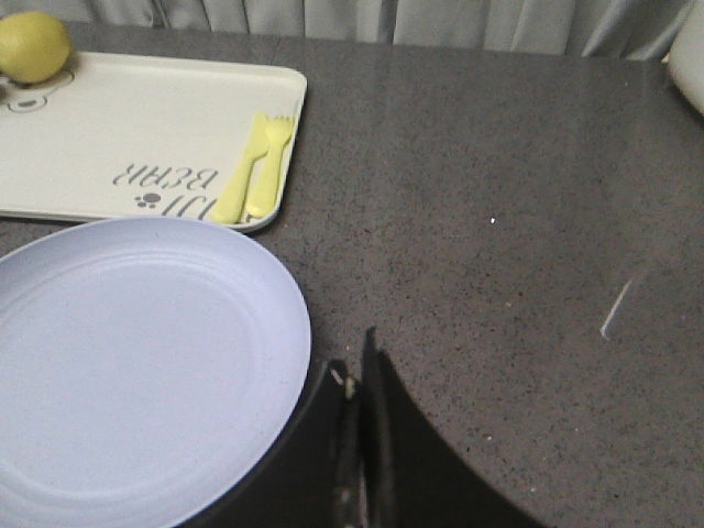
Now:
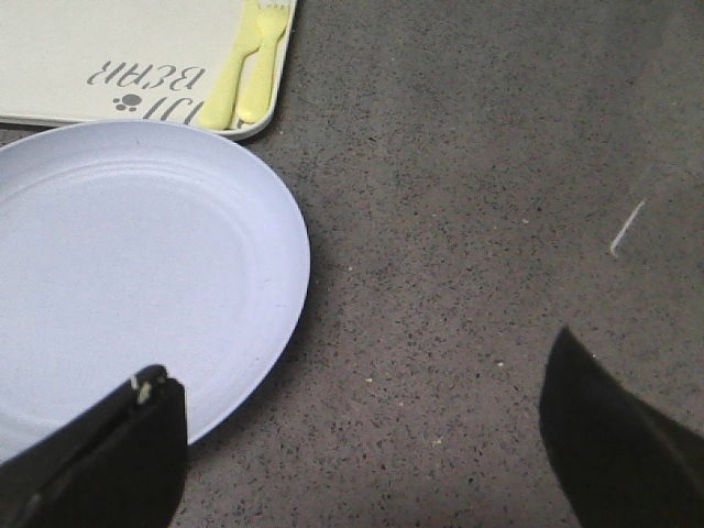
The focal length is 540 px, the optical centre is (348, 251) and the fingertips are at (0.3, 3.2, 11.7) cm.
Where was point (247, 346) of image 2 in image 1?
[252, 421]
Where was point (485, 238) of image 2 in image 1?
[472, 319]
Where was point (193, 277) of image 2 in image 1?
[203, 357]
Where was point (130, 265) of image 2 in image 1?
[145, 347]
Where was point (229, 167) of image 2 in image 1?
[238, 257]
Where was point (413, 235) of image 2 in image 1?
[405, 317]
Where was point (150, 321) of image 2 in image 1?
[162, 399]
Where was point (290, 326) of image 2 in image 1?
[292, 402]
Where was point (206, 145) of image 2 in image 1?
[217, 238]
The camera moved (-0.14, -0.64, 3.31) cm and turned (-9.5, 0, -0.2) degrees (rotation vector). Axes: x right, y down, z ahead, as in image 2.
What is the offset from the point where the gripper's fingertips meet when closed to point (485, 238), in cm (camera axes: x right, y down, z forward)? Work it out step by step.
In image 1: (472, 319)
Lens distortion: small
Corrected for the turn = (472, 319) rotated by (9.5, 0, 0.2) degrees = (471, 230)
Shift in x = 471 - 485 = -14 px
Pixels from centre = 471 - 348 = 123 px
Depth = (focal length * move right - pixels from centre * move ahead) / shift = (540 * (-0.14) - 123 * 3.31) / (-14) = (-75.6 - 407.13) / (-14) = -482.73 / (-14) = 34.5 cm
Right of the camera = (x - centre x) * depth / focal length = (485 - 348) * 34.5 / 540 = 8.8 cm
Down from the camera = (y - centre y) * depth / focal length = (238 - 251) * 34.5 / 540 = -0.8 cm
Offset = (right, down, depth) - fingertips = (8.8, -0.8, 34.5) - (0.3, 3.2, 11.7) = (8.5, -4.0, 22.8) cm
Between the fingers? no
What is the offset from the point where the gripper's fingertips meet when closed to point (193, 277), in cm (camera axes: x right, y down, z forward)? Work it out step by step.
In image 1: (203, 357)
Lens distortion: small, but the parallax is too slight for a reliable depth
Depth ≈ 31.5 cm
Right of the camera = (x - centre x) * depth / focal length = (193 - 348) * 31.5 / 540 = -9.0 cm
Down from the camera = (y - centre y) * depth / focal length = (277 - 251) * 31.5 / 540 = 1.5 cm
Offset = (right, down, depth) - fingertips = (-9.0, 1.5, 31.5) - (0.3, 3.2, 11.7) = (-9.3, -1.7, 19.8) cm
Between the fingers? no
